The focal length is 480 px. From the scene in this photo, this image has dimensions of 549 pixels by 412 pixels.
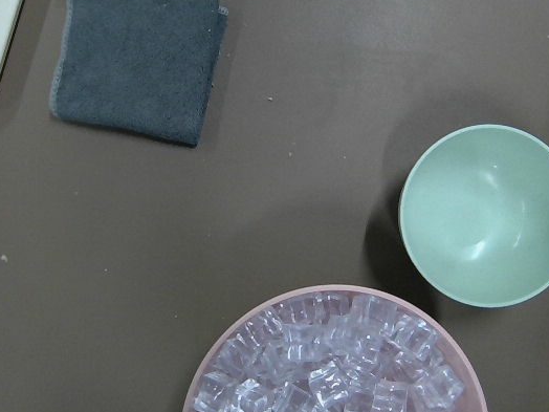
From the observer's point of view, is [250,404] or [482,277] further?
[482,277]

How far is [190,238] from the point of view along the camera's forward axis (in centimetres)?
40.6

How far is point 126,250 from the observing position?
405mm

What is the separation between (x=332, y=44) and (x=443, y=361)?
26.4 cm

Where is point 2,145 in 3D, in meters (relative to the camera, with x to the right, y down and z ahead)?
(-0.226, -0.051, 0.404)

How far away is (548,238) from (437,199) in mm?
87

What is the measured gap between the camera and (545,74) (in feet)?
1.355

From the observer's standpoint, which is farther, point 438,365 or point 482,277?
point 482,277

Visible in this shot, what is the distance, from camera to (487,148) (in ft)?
1.230

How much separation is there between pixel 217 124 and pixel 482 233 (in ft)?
0.784

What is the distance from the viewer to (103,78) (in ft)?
1.297

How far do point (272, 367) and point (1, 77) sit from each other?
1.058ft

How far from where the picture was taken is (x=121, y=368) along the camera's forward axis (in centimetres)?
40.3

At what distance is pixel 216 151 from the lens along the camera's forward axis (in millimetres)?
407

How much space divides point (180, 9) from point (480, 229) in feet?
1.008

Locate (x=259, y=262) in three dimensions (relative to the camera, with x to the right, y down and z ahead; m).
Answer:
(-0.013, 0.047, 0.406)

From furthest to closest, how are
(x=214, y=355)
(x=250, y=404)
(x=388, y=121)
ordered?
(x=388, y=121) → (x=250, y=404) → (x=214, y=355)

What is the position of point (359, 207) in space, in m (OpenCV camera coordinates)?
(0.072, 0.001, 0.409)

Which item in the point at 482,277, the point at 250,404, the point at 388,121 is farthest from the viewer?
the point at 388,121

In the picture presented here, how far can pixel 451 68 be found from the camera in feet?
1.351

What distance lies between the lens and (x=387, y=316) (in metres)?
0.321

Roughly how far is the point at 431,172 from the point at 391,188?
40mm

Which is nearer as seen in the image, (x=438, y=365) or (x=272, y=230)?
(x=438, y=365)
